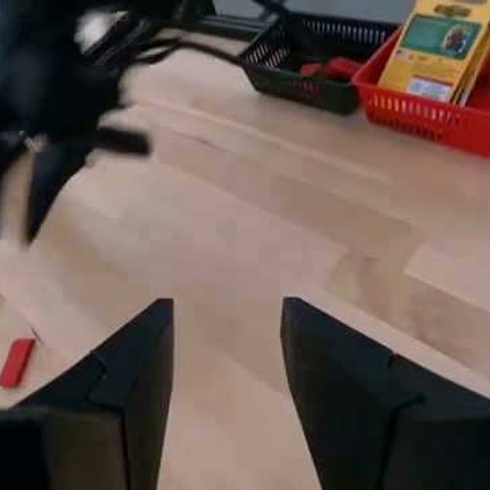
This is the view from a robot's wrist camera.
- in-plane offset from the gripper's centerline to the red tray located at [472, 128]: right by 24 cm, up by 1 cm
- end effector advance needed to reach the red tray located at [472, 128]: 31 cm
